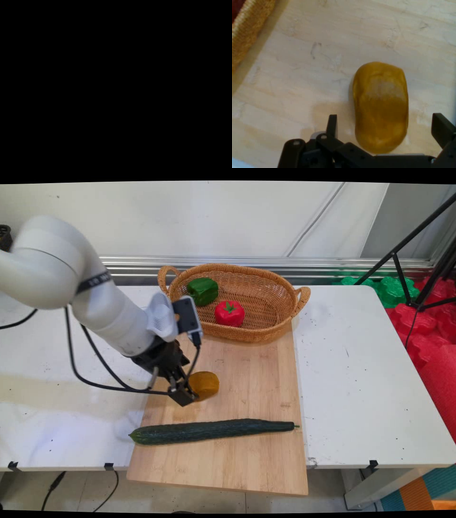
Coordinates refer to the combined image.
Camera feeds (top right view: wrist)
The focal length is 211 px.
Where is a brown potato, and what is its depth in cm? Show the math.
Position in the image: (380, 105)
Endpoints: (355, 109), (408, 105)
Size in the image = √((408 − 355)² + (109 − 105)²) = 53 px
True size ≈ 5.3 cm
Depth = focal length × true size / size in the image = 211 × 5.3 / 53 = 21.1 cm
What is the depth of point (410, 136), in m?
0.25
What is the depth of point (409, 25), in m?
0.27
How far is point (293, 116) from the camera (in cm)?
26.9
